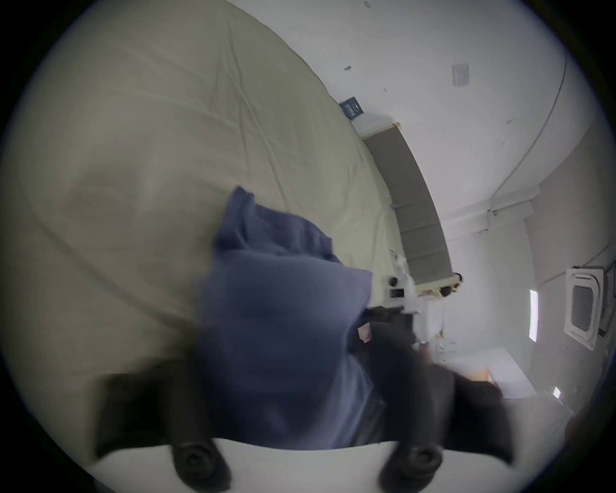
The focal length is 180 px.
Pixel (439, 229) appears at a camera distance of 0.900 m.
Looking through the camera, pixel (219, 167) is about 0.111 m away.
In this image, the depth of pixel (425, 162) is roughly 1.673 m.
